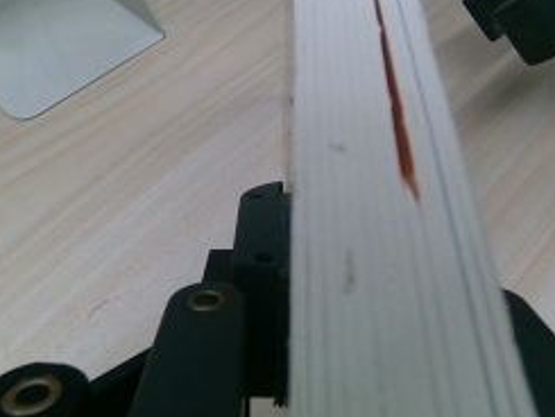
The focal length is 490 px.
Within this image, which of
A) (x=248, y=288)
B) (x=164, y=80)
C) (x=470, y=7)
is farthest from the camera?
(x=164, y=80)

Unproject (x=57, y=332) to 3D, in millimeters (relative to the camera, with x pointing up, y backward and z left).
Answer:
(-42, -168, 75)

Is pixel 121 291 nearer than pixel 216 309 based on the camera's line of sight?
No

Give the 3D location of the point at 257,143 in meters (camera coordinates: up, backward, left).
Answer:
(0.028, -0.212, 0.009)

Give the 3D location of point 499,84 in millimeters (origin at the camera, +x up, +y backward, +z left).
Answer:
(59, -232, -106)

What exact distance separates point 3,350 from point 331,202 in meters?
0.14

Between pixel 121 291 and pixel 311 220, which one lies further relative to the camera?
pixel 121 291

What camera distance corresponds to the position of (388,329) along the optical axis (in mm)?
59

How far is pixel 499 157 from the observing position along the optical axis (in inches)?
8.19

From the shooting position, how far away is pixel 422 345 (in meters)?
0.06

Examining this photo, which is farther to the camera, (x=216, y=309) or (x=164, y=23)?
(x=164, y=23)

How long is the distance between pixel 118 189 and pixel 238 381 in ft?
0.49

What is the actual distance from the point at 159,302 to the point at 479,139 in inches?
5.89

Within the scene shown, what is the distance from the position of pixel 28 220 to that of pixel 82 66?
0.09 meters

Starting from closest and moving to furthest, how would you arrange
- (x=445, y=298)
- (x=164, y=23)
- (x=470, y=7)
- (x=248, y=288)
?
(x=445, y=298), (x=248, y=288), (x=470, y=7), (x=164, y=23)

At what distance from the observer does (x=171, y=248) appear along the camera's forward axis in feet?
0.61

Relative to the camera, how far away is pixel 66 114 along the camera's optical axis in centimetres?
22.3

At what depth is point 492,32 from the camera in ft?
0.67

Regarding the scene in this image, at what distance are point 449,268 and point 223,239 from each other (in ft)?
0.42

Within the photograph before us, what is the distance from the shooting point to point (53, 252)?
7.25 inches

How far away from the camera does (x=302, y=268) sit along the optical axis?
0.214 feet

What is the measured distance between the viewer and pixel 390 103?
8.2 centimetres

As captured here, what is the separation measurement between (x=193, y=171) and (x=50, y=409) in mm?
146
